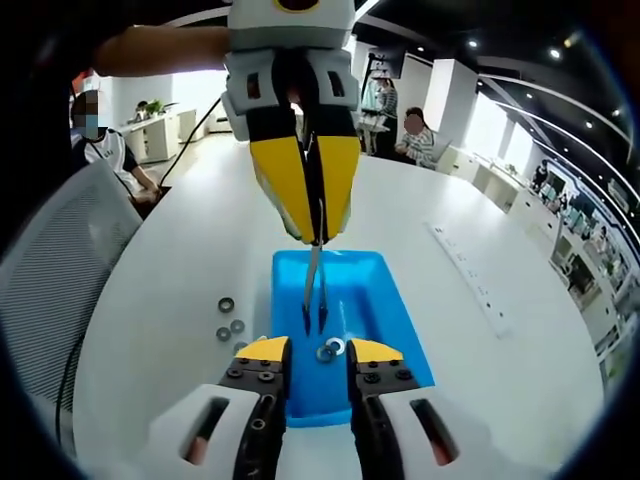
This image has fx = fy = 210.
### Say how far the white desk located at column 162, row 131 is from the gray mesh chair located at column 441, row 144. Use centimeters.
373.8 centimetres

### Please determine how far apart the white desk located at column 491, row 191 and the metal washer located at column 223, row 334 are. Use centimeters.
341.0 centimetres

